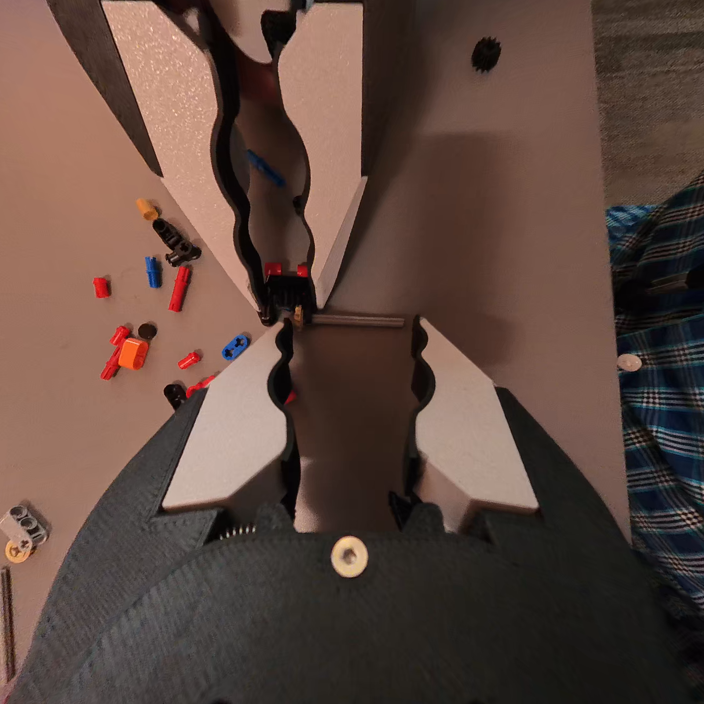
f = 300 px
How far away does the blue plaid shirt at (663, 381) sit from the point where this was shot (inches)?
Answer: approximately 5.8 in
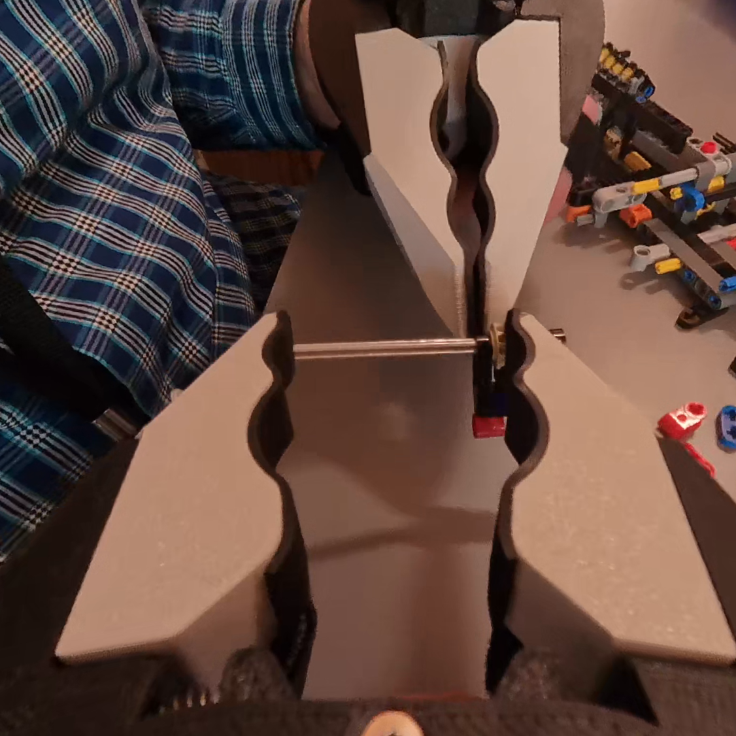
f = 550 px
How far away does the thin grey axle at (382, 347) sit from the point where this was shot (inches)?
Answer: approximately 5.7 in
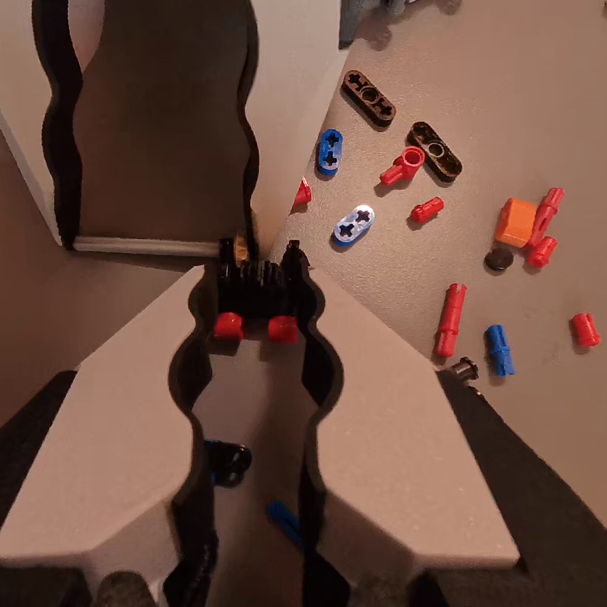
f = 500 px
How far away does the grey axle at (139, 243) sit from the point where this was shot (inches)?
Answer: approximately 5.9 in
